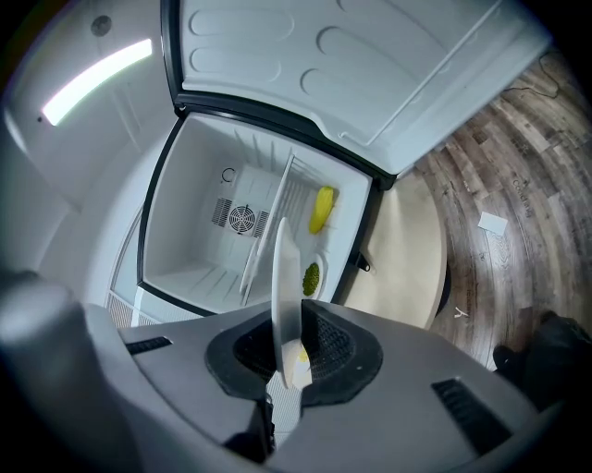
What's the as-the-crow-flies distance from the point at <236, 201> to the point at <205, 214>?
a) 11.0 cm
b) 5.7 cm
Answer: a)
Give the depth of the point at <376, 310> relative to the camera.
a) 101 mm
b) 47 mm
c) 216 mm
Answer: c)
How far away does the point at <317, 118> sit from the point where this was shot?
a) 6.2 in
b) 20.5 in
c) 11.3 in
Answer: a)
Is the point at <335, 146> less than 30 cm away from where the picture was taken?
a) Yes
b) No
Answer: a)
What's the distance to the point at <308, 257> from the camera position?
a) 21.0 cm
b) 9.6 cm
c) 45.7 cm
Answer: c)
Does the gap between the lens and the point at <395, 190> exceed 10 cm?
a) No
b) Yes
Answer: b)
